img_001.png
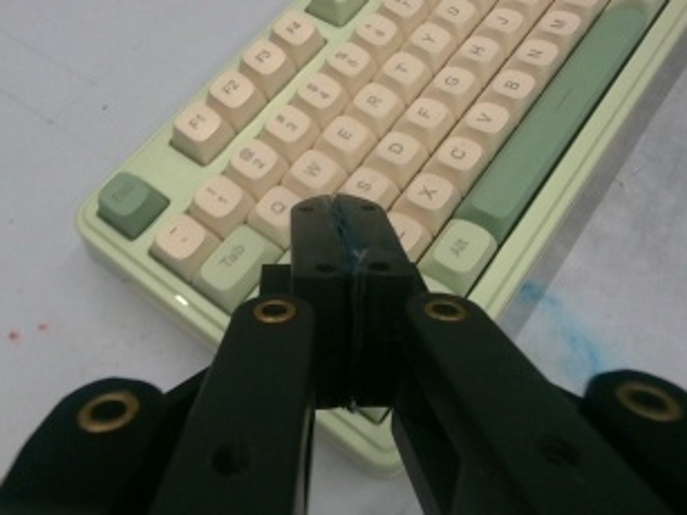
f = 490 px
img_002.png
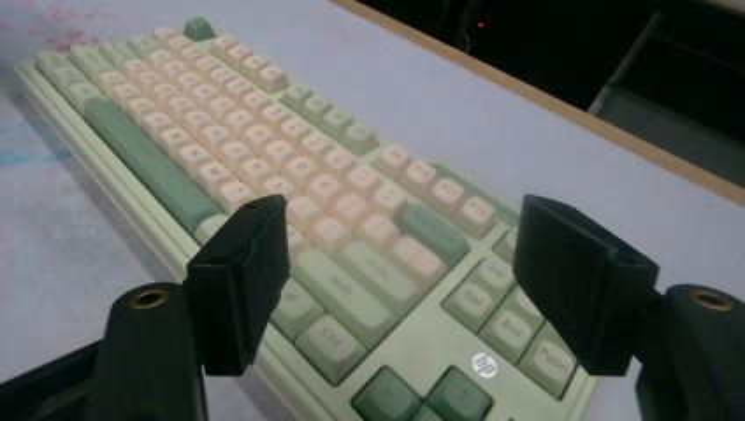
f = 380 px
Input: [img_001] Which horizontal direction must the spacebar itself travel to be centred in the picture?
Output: Left
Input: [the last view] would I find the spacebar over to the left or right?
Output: Left
